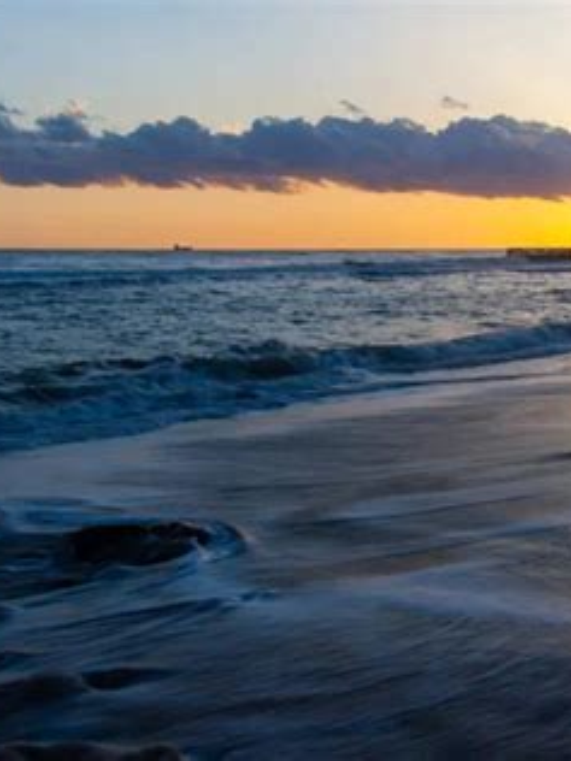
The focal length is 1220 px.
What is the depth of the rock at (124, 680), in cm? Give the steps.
Edges: (83, 682), (167, 672)
True size ~ 32.5 cm
Size in pixels = sqrt((167 - 83)**2 + (682 - 672)**2) = 85 px
Distance = focal length * true size / size in pixels = 1220 * 32.5 / 85 = 466.5 cm
